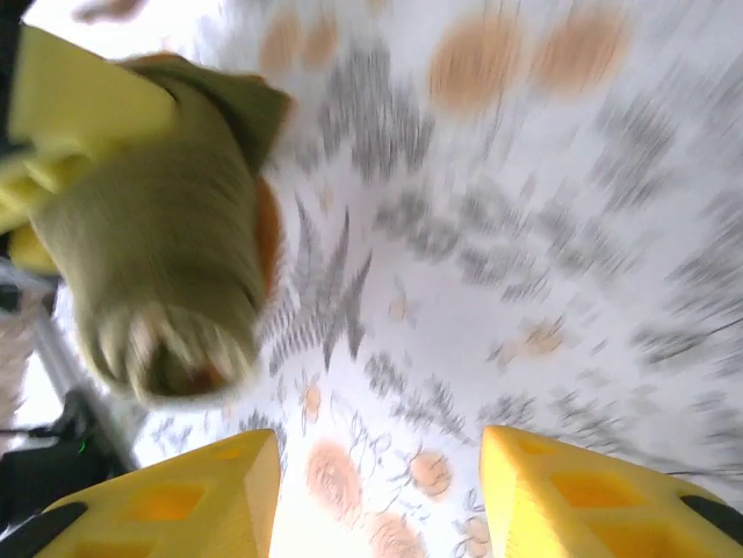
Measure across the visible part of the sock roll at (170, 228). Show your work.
Actual span ≈ 6.0 cm
Endpoints: (33, 214), (258, 237)
Span in the image = √((258 - 33)² + (237 - 214)²) = 226 px
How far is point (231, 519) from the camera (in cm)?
6.5
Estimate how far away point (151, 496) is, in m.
0.07
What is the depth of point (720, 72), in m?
0.13
